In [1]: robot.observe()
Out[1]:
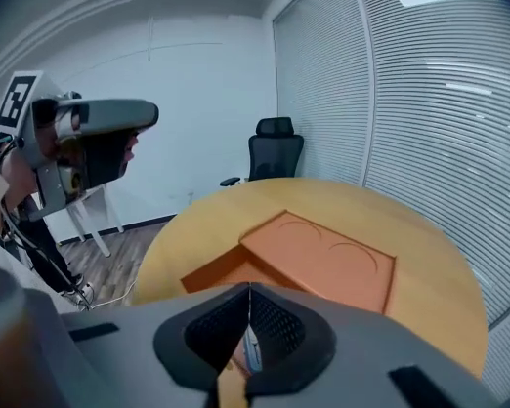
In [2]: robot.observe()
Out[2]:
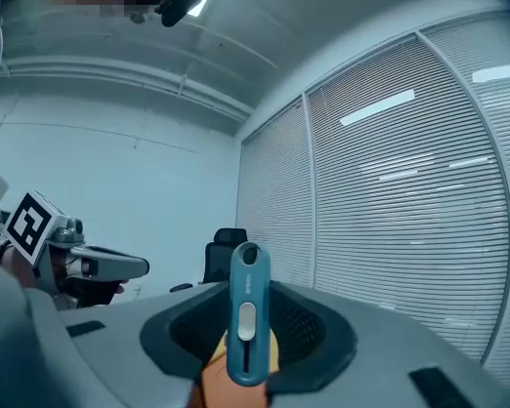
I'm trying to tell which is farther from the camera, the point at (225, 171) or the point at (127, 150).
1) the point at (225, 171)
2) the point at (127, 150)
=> 1) the point at (225, 171)
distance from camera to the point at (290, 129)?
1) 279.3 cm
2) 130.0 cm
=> 2) 130.0 cm
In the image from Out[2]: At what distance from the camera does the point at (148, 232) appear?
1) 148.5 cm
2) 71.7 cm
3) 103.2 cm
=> 1) 148.5 cm
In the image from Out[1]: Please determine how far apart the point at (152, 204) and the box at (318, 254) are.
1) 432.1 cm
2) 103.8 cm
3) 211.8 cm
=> 3) 211.8 cm
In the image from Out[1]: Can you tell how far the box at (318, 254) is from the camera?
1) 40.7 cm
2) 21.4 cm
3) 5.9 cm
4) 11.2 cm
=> 2) 21.4 cm
